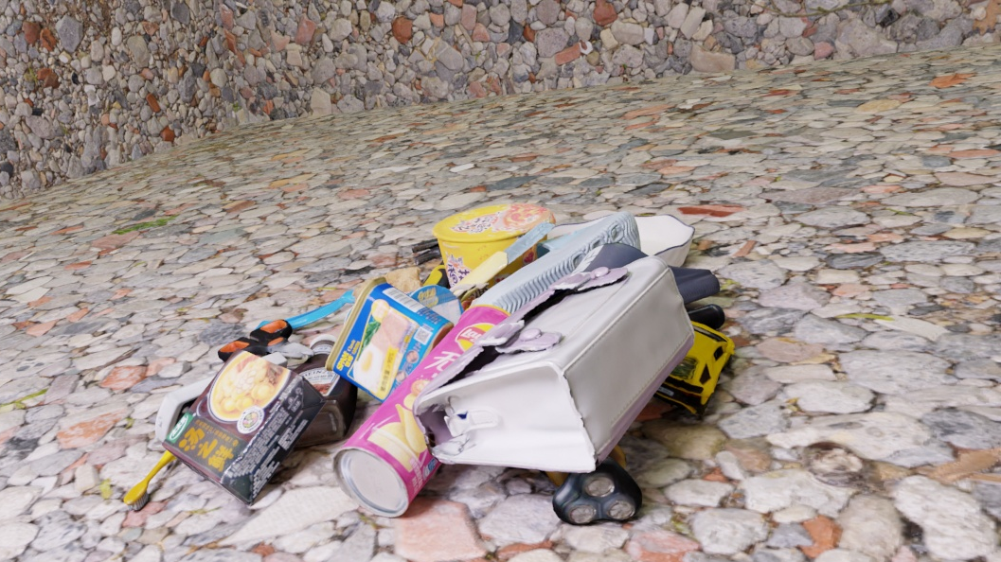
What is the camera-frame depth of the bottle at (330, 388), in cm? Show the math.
Opposite edges: (325, 335), (327, 443)
Physical span parallel to the image plane ~ 11.0 cm
Span in pixels = sqrt((327 - 325)**2 + (443 - 335)**2) = 108 px
Focal length ~ 870 px
Distance from the camera = focal length * physical span / span in pixels = 870 * 11.0 / 108 = 88.6 cm
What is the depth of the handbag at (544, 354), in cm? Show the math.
Opposite edges: (443, 462), (667, 264)
Physical span parallel to the image plane ~ 22.7 cm
Span in pixels = sqrt((667 - 443)**2 + (462 - 264)**2) = 299 px
Distance from the camera = focal length * physical span / span in pixels = 870 * 22.7 / 299 = 66.1 cm
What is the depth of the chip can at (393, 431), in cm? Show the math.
Opposite edges: (506, 312), (356, 501)
Physical span parallel to the image plane ~ 20.0 cm
Span in pixels = sqrt((506 - 356)**2 + (501 - 312)**2) = 241 px
Distance from the camera = focal length * physical span / span in pixels = 870 * 20.0 / 241 = 72.2 cm
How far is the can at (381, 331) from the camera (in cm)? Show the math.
Opposite edges: (412, 297), (357, 387)
Physical span parallel to the image plane ~ 9.9 cm
Span in pixels = sqrt((412 - 357)**2 + (387 - 297)**2) = 105 px
Distance from the camera = focal length * physical span / span in pixels = 870 * 9.9 / 105 = 82.0 cm
